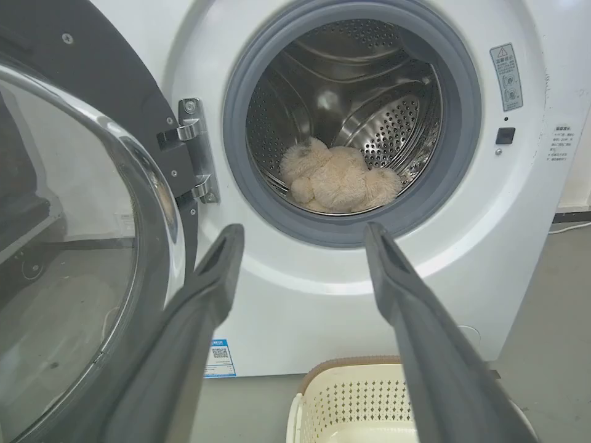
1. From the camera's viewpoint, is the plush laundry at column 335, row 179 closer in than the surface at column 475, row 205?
nope
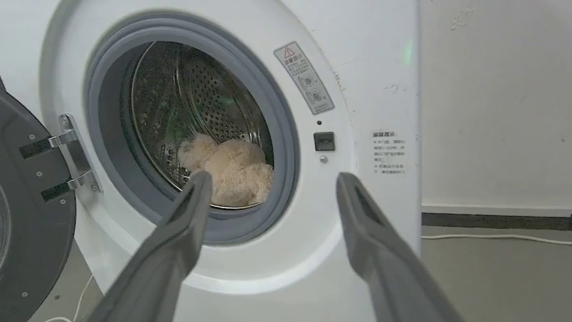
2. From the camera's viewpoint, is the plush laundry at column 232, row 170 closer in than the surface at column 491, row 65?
yep
